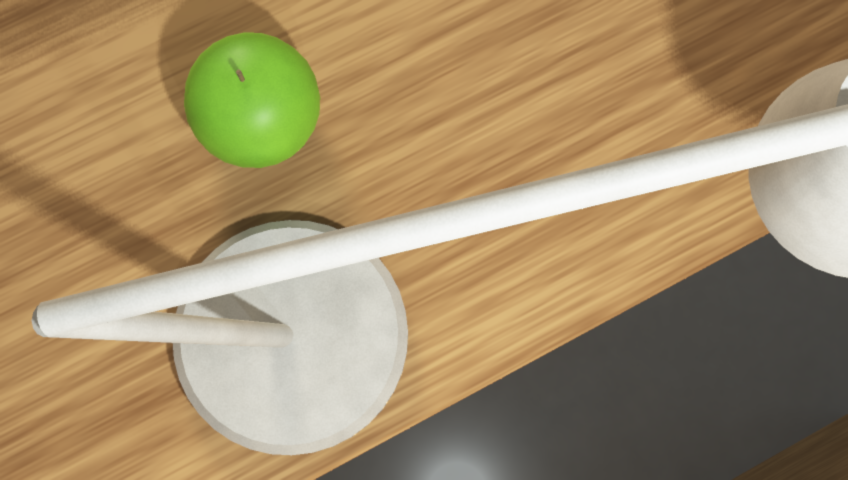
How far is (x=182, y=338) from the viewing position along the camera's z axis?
40.8cm

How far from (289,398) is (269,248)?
0.20 m

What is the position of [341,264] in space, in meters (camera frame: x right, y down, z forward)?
(-0.026, 0.008, 0.318)

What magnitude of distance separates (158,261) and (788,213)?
0.32m

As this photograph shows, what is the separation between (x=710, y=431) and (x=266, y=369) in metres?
1.03

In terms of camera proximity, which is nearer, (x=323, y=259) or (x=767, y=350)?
(x=323, y=259)

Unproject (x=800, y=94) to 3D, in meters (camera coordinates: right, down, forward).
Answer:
(0.133, -0.052, 0.355)

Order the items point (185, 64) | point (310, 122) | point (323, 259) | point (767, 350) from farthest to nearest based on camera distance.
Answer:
point (767, 350), point (185, 64), point (310, 122), point (323, 259)

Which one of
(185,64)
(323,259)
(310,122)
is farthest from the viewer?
(185,64)

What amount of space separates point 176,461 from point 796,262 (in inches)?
45.04

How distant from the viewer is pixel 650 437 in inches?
54.83

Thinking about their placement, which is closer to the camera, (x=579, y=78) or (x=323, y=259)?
(x=323, y=259)

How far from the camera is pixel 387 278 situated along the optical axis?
0.52 metres

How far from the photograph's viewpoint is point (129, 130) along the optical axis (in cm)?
54.7

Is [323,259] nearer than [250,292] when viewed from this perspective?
Yes

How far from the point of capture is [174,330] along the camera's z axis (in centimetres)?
39.9

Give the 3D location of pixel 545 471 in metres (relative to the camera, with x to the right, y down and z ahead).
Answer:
(0.168, 0.320, 1.383)

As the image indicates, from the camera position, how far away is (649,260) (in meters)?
0.54

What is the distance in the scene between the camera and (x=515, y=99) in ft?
1.81

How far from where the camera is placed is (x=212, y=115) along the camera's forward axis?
0.49 m

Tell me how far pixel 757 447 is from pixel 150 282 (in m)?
1.23

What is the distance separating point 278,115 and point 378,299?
0.11 m

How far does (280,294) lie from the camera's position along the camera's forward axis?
512 millimetres
